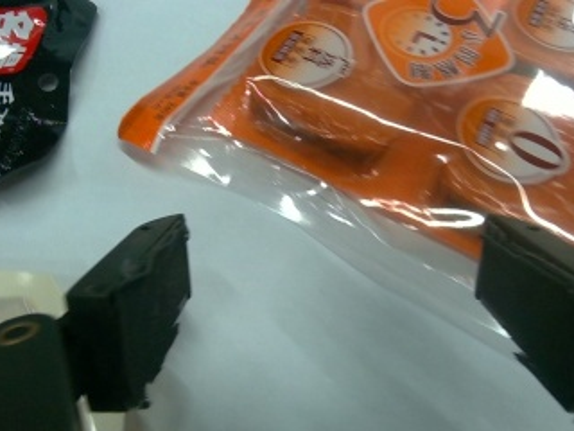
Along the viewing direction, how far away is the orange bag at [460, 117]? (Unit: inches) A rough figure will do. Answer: roughly 5 in
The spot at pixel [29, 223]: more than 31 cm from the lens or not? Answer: no
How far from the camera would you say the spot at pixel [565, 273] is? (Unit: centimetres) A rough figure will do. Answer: roughly 7 cm
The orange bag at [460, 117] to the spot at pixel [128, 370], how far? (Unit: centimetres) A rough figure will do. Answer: roughly 13 cm
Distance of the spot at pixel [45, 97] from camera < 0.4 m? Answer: yes
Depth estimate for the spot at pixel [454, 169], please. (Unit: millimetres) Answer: roughly 128 mm
